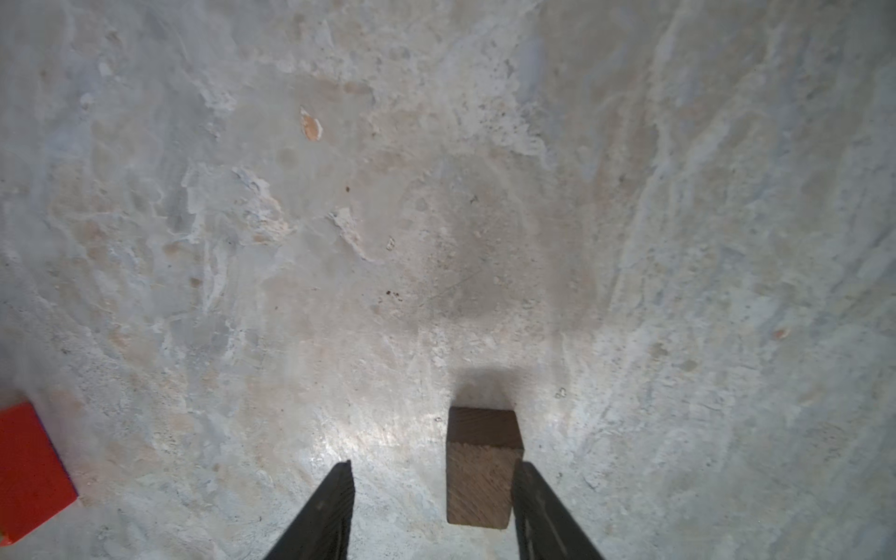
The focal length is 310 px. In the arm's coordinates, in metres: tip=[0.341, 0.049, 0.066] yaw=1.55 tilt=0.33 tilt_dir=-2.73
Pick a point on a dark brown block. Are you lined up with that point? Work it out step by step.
Dark brown block: at (483, 448)
Spot straight below the gripper: (444, 399)
Gap right in the picture ~ 0.017 m
Gap up in the picture ~ -0.006 m
Picture right, in the arm's axes = (cos(yaw), sin(yaw)) = (cos(1.55), sin(1.55)) = (0.021, 1.000)
Picture up, in the arm's axes = (-sin(yaw), cos(yaw)) = (-1.000, 0.021)
Move = gap right * picture right + gap up * picture up = 0.017 * (0.021, 1.000) + (-0.006) * (-1.000, 0.021) = (0.006, 0.017) m
New position = tip + move = (0.341, 0.049) + (0.006, 0.017) = (0.347, 0.066) m
Length of the move = sqrt(0.006**2 + 0.017**2) = 0.018 m
Lined up (within 0.02 m)? 0.018 < 0.02, so yes
